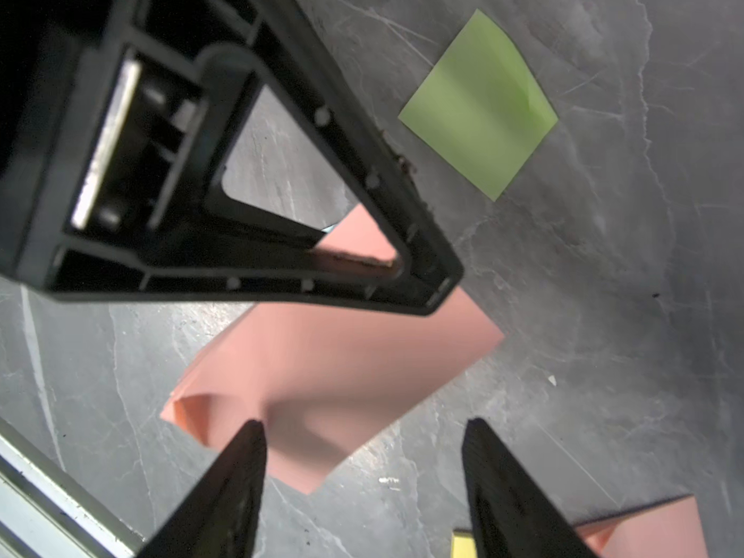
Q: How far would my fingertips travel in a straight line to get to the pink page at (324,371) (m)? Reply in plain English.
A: Measured at the fingertips, my distance to the pink page at (324,371) is 0.02 meters.
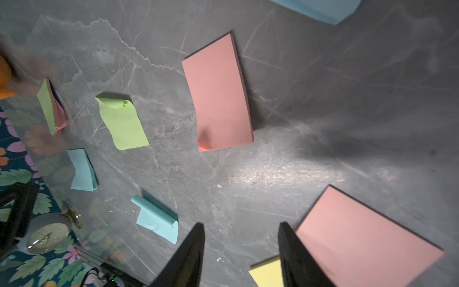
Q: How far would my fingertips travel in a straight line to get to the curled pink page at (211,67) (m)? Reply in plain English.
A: Measured at the fingertips, my distance to the curled pink page at (211,67) is 0.11 meters.
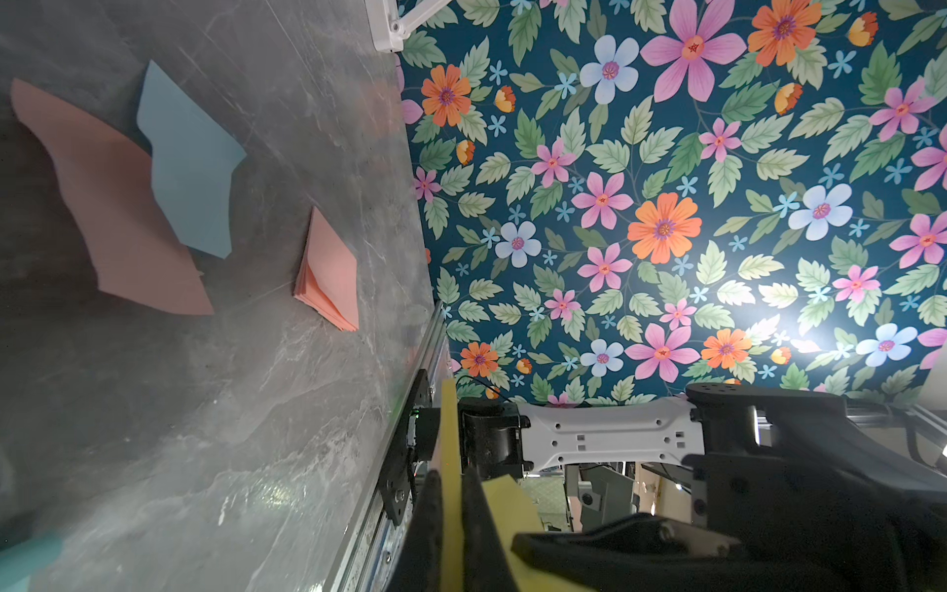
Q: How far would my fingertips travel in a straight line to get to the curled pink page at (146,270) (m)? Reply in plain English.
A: Measured at the fingertips, my distance to the curled pink page at (146,270) is 0.15 meters.
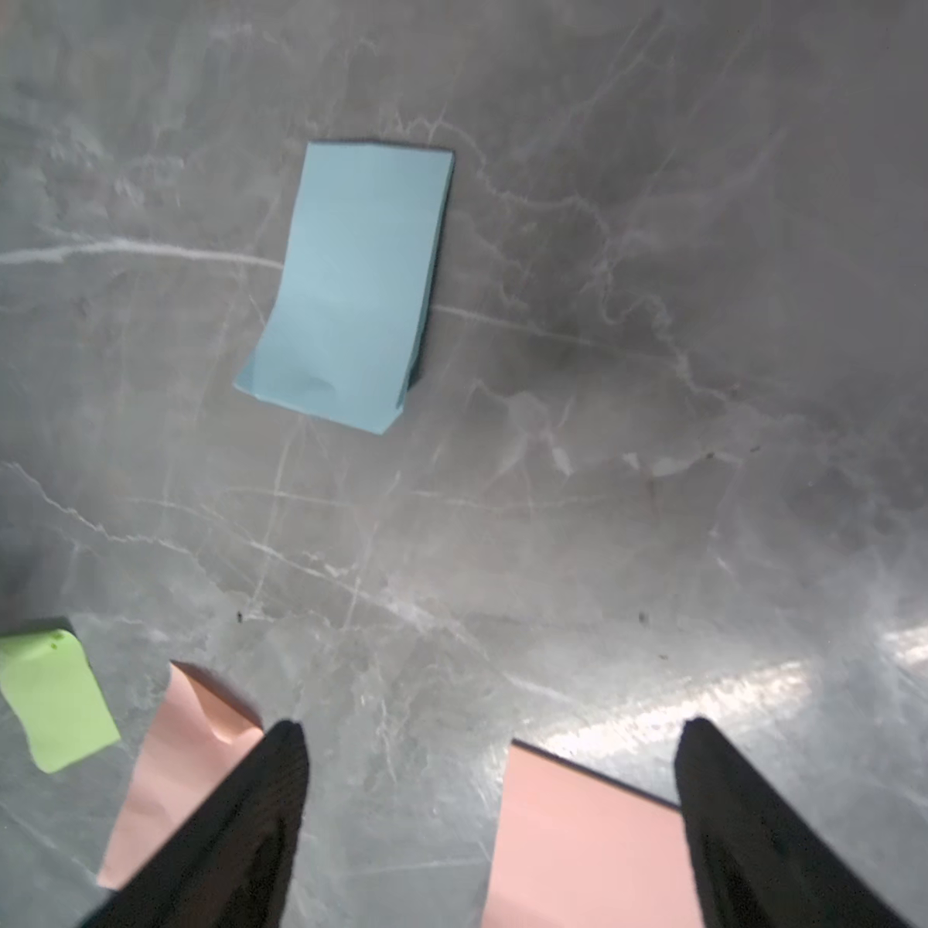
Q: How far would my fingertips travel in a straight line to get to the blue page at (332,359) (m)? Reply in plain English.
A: Measured at the fingertips, my distance to the blue page at (332,359) is 0.11 meters.
